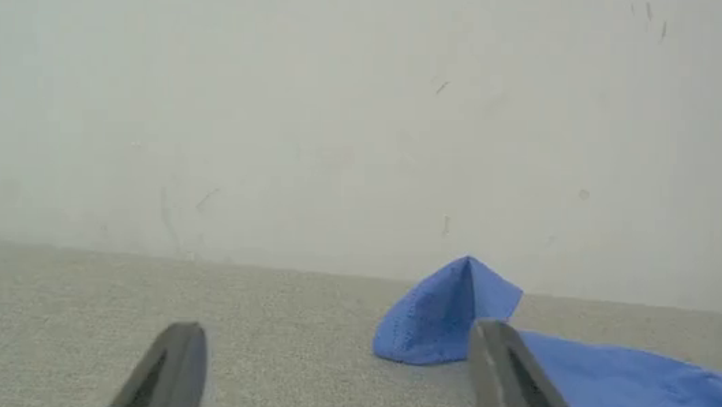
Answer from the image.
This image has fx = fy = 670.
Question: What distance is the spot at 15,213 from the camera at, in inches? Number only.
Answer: 24.7

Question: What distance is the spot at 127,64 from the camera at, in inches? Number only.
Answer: 22.9

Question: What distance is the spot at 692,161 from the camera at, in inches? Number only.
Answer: 25.0

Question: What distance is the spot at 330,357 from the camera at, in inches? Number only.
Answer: 14.4

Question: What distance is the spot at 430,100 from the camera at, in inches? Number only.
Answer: 23.7

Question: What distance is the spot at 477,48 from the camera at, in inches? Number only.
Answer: 23.1

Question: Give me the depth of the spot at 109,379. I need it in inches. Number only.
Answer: 12.8

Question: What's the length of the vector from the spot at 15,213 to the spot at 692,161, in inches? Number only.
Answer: 25.3

